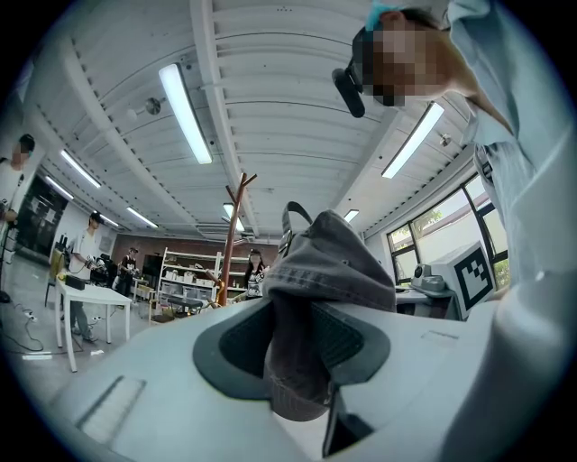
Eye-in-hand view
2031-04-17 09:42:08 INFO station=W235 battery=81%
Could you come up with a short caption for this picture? A gripper holds a dark cap above a white surface in a busy workshop.
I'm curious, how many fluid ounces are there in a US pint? There are 16 US fluid ounces in a US pint.
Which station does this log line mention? The log line mentions station W235.
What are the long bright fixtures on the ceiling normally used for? Lighting up the room
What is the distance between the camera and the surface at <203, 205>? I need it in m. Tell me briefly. Close to 3.08m.
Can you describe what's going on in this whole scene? A fisheye view shows a gripper holding a piece of dark fabric headwear over a white surface, with a person leaning in from the right. Behind it is a bright indoor workspace with shelves, a white table, windows and several other people standing around.
